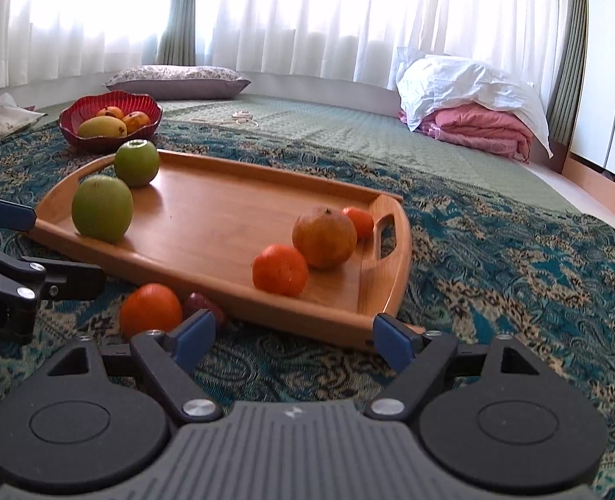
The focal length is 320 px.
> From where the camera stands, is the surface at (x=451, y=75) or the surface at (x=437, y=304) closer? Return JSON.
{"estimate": "surface at (x=437, y=304)"}
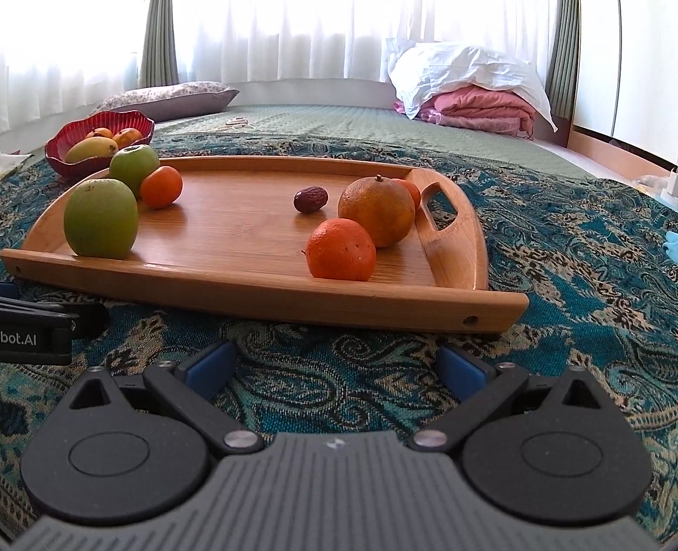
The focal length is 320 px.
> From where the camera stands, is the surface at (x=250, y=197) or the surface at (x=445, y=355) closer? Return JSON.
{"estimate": "surface at (x=445, y=355)"}
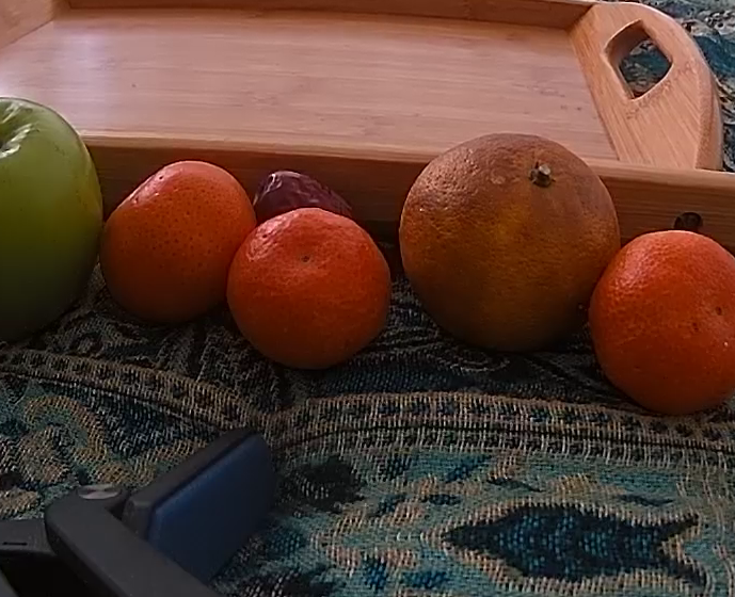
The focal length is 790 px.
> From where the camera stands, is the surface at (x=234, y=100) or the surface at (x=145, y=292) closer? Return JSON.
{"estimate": "surface at (x=145, y=292)"}
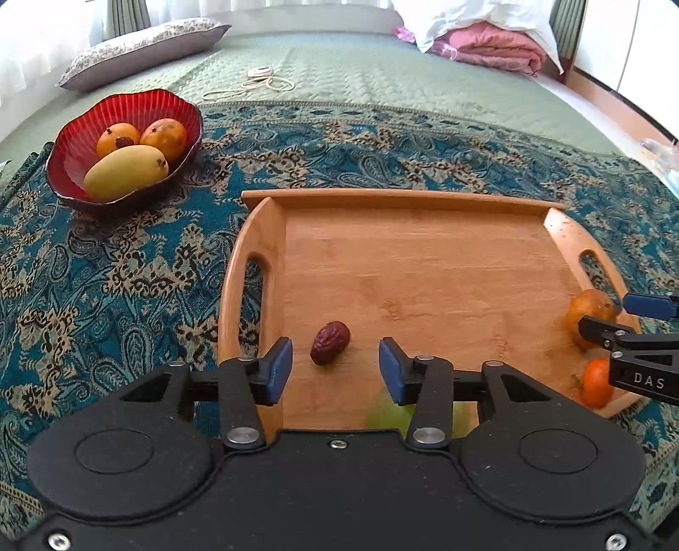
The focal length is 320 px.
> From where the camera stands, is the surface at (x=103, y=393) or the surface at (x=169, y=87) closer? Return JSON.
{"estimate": "surface at (x=103, y=393)"}
